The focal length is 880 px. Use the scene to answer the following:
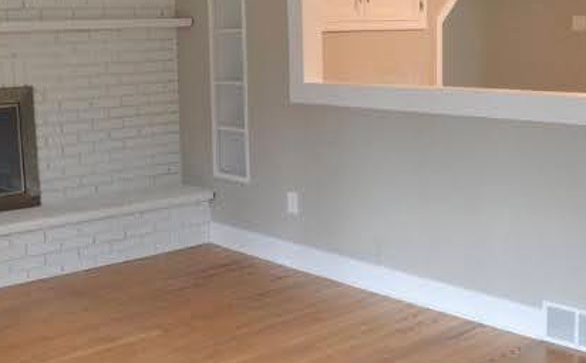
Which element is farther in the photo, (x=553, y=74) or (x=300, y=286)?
(x=553, y=74)

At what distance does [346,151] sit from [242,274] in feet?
3.07

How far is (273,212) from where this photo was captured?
522 cm

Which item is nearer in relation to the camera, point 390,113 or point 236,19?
point 390,113

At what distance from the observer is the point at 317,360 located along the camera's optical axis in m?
3.71

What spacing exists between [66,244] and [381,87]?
2.02m

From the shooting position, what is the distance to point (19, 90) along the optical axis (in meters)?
5.05

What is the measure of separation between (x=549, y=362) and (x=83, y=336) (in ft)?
6.74

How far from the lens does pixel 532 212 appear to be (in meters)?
3.88

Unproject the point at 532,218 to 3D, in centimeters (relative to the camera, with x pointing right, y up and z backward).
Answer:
(105, -16, -388)

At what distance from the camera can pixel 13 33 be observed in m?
4.96

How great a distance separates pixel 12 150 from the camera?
5098 mm

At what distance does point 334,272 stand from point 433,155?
98 centimetres

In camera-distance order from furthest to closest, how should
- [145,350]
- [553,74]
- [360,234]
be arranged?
[553,74]
[360,234]
[145,350]

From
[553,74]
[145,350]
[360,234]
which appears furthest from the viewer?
[553,74]

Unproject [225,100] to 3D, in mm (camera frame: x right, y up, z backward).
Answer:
(-427, 512, -5527)

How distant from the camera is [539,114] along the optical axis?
3.75 m

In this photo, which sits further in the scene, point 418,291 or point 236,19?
point 236,19

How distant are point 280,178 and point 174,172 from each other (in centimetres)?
99

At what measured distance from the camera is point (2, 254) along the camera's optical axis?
4768mm

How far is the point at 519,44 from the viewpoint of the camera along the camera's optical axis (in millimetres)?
6619

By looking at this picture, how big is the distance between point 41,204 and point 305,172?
1.60m

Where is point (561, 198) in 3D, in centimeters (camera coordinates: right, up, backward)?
(113, -7, -375)
